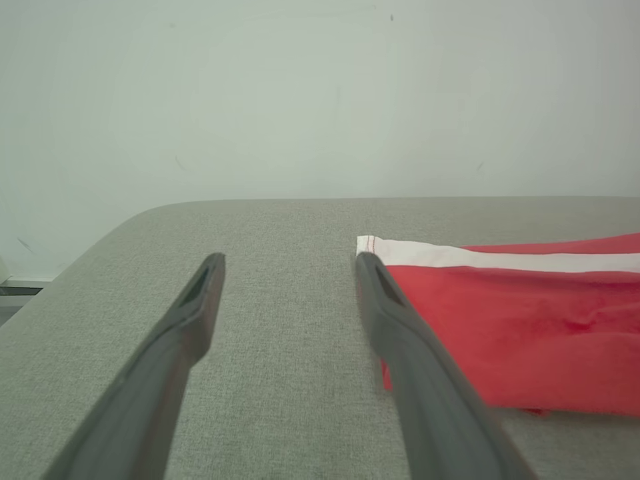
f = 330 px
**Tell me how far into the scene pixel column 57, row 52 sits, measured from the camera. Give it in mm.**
554 mm.

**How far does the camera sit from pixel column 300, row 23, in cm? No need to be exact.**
54 cm.

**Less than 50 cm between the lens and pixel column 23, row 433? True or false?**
True.

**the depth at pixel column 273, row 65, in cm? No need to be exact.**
57 cm.

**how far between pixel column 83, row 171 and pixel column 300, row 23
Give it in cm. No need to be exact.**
53 cm.

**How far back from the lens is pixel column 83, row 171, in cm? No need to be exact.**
65 cm.

